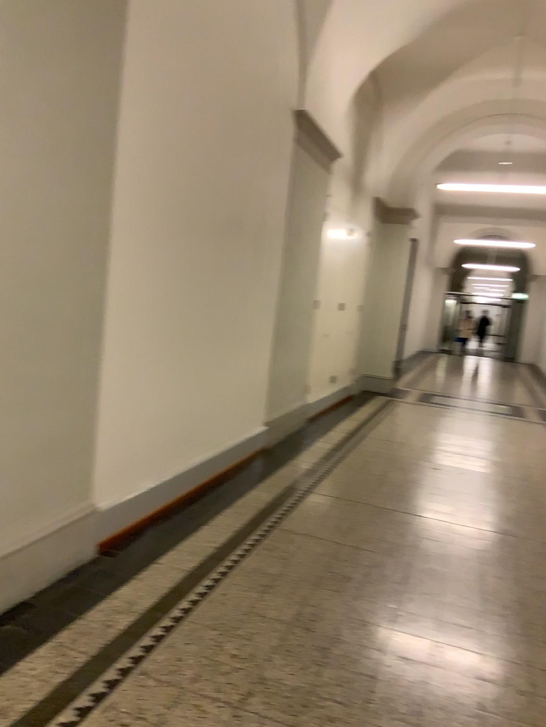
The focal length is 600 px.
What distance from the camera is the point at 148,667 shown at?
2.23 meters

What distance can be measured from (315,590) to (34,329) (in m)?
1.78

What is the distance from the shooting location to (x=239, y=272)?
4.31 metres

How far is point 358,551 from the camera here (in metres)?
3.46

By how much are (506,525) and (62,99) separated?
145 inches

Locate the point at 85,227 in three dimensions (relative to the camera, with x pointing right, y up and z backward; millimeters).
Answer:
(-816, 562, -2639)

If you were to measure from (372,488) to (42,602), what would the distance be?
8.91 feet

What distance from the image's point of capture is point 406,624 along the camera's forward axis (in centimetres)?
271

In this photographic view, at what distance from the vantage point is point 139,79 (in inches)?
113

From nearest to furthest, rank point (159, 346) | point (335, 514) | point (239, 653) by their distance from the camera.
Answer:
1. point (239, 653)
2. point (159, 346)
3. point (335, 514)

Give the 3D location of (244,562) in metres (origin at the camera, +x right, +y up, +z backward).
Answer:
(-0.14, -1.08, -3.16)

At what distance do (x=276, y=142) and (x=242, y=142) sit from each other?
69cm

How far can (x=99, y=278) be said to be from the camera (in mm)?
2789

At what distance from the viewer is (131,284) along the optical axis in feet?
10.0

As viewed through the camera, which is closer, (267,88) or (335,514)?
(335,514)

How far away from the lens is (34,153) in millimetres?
2289

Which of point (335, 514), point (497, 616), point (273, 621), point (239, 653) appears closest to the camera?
point (239, 653)

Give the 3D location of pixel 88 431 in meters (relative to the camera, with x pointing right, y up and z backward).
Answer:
(-0.87, -0.36, -2.87)

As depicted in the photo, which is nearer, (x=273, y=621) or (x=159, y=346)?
(x=273, y=621)

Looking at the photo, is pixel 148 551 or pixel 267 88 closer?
pixel 148 551

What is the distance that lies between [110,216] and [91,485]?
1298 millimetres

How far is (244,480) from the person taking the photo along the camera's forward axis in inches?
180

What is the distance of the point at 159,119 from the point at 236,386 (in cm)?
209
